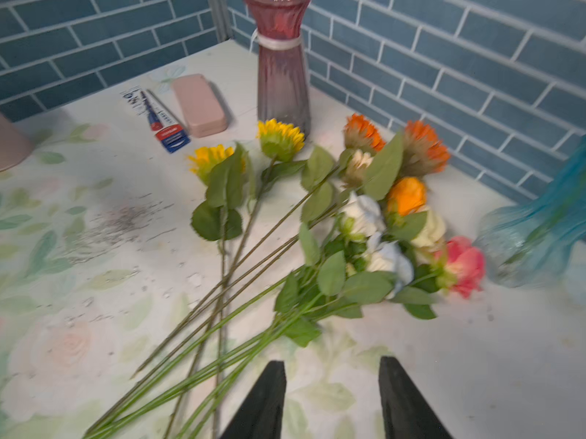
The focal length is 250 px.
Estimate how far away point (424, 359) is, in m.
0.32
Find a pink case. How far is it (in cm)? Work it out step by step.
Position in the image: (203, 113)
Edges: (182, 110), (217, 98)
Size in pixels = sqrt((217 - 182)^2 + (110 - 98)^2) = 37 px
Physical size ≈ 7.0 cm
Distance = focal length * physical size / size in pixels = 250 * 7.0 / 37 = 47.3 cm
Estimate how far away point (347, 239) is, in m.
0.34
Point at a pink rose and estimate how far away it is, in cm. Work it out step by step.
Position in the image: (465, 264)
Edges: (464, 236), (464, 298)
Size in pixels = 298 - 236 = 62 px
Physical size ≈ 8.4 cm
Distance = focal length * physical size / size in pixels = 250 * 8.4 / 62 = 33.9 cm
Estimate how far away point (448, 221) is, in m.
0.43
